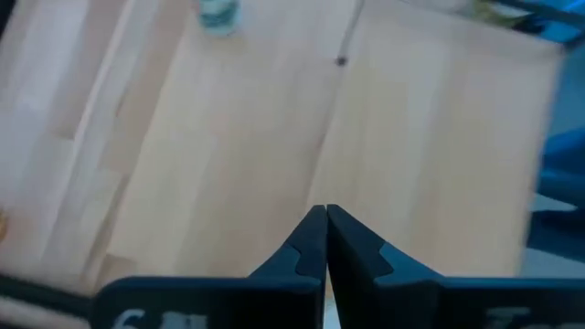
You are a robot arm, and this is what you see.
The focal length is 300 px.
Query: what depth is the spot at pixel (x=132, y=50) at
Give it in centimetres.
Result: about 42.5 centimeters
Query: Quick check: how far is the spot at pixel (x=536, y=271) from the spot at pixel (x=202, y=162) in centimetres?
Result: about 133.4 centimeters
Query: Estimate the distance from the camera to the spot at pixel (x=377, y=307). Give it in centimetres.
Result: about 5.6 centimeters
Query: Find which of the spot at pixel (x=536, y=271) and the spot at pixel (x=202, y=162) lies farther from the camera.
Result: the spot at pixel (x=536, y=271)
